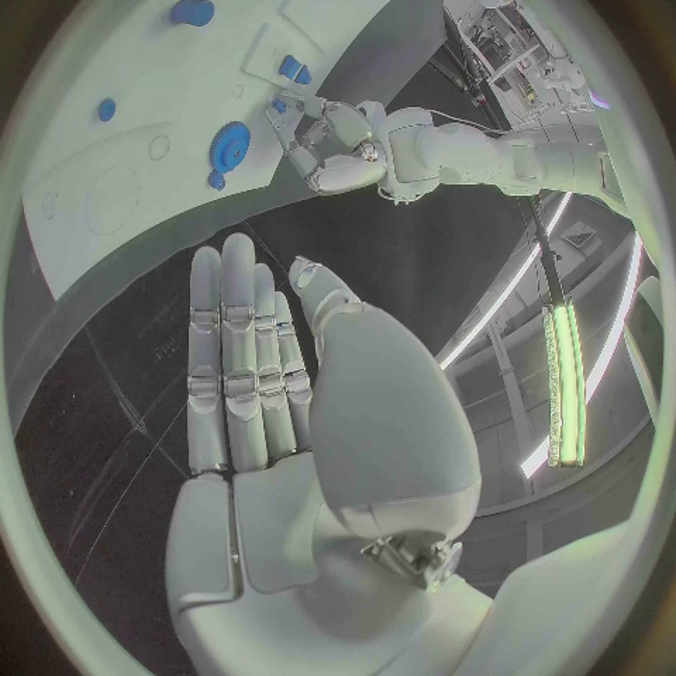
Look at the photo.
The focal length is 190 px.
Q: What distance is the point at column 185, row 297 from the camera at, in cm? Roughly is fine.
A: Somewhere near 63 centimeters.
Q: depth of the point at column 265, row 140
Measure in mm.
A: About 233 millimeters.
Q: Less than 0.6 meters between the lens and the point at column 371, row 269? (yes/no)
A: no
